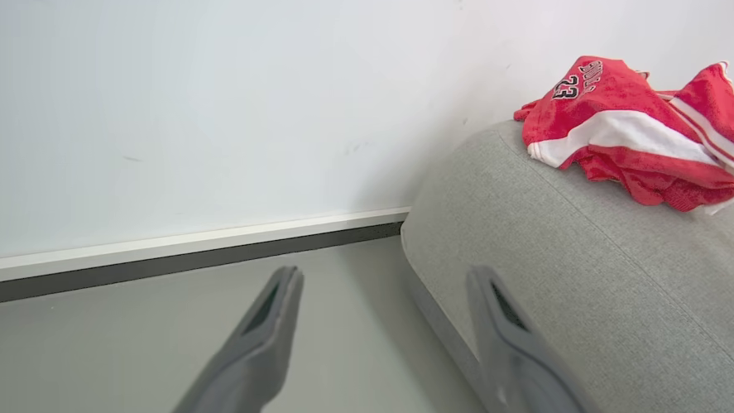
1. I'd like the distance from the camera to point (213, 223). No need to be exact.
56 cm
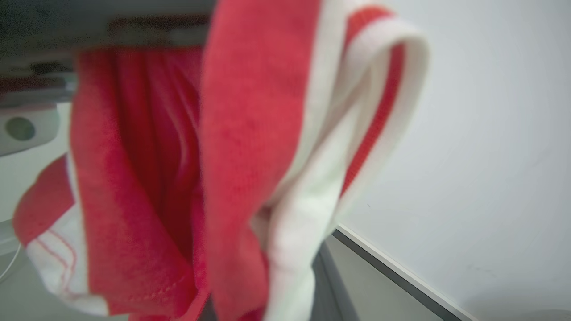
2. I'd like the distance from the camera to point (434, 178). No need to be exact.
51 cm
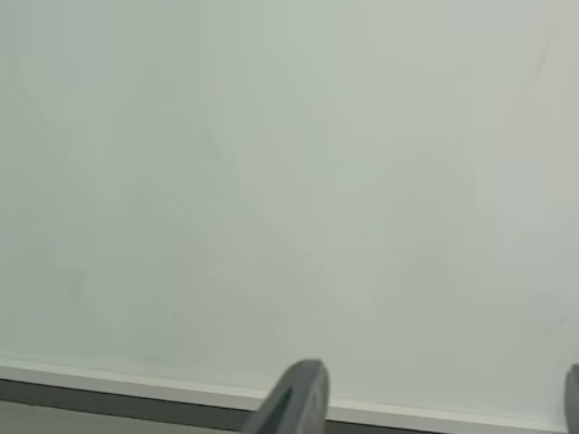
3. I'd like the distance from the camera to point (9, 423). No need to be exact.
89 cm
